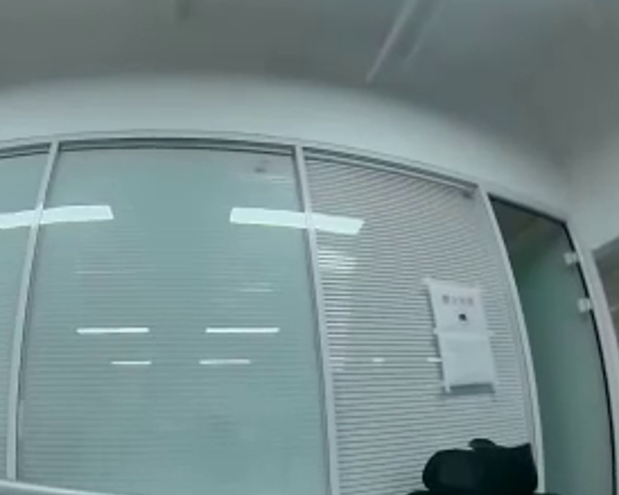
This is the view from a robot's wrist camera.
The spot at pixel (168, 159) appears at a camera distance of 1.53 m.
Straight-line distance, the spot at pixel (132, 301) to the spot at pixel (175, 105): 1.09 m.
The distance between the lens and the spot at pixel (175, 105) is 1.71 m.
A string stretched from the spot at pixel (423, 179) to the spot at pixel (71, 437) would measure 2.11 m.
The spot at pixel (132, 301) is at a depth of 1.13 m.
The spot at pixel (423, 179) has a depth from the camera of 2.04 m.
